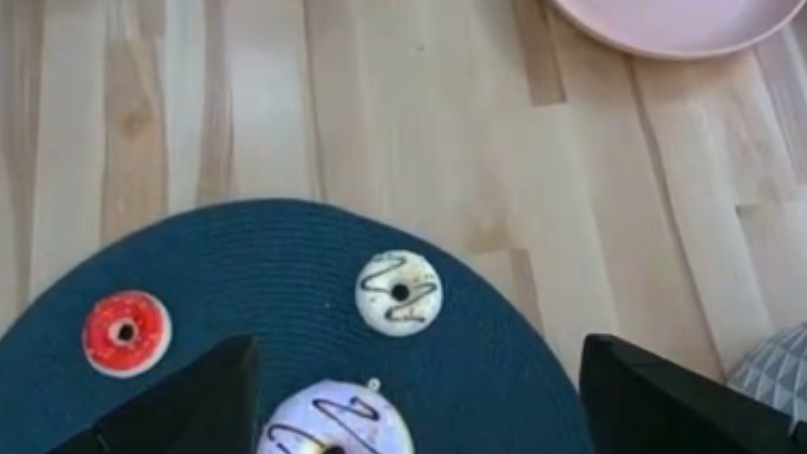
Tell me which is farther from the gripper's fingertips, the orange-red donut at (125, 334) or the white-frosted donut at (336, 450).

The orange-red donut.

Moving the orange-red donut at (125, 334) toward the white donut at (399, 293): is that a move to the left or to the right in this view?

Right.

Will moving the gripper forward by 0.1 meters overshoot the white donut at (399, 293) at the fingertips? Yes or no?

No.

